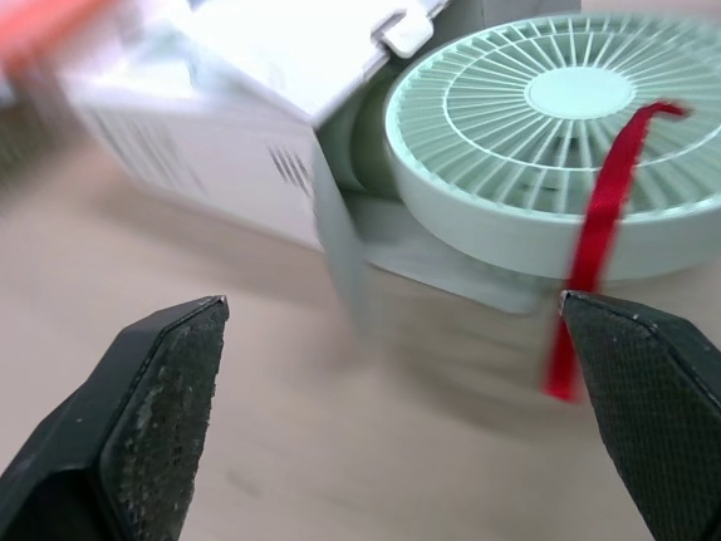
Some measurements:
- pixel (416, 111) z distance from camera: 20.2 centimetres
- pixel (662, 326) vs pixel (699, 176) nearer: pixel (662, 326)
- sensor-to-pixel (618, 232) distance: 14.3 centimetres
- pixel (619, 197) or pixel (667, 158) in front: pixel (619, 197)
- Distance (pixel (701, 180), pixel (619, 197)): 3.8 centimetres
